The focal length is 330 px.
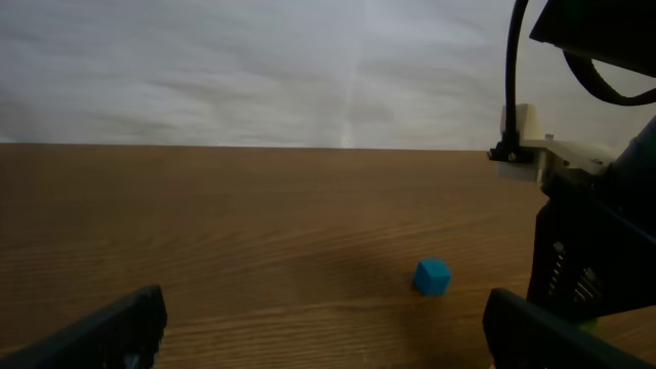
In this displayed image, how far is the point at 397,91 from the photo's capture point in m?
0.664

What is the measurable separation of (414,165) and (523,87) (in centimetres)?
33.0

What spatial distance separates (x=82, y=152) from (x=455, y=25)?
0.692 metres

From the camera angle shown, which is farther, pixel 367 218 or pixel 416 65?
pixel 416 65

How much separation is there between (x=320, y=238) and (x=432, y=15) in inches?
18.33

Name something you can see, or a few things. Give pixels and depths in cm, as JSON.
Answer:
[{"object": "small blue cube", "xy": [433, 276], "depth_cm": 34.9}]

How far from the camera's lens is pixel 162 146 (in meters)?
0.589

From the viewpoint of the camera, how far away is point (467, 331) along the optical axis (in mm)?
324

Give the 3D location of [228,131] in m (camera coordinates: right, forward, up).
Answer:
(-0.171, 0.615, 0.099)

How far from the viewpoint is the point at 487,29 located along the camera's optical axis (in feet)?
2.113

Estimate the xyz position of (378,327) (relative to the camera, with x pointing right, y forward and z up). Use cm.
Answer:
(5.5, 31.4, -13.5)

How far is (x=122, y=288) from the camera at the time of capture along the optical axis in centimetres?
31.3

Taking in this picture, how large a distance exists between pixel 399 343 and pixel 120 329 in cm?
27.4

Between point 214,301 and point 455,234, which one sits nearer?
point 214,301

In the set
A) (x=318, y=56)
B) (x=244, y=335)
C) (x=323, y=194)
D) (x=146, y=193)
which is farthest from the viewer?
(x=318, y=56)

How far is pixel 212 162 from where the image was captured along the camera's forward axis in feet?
1.835

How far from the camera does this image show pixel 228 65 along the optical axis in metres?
0.555

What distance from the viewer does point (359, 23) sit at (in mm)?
577
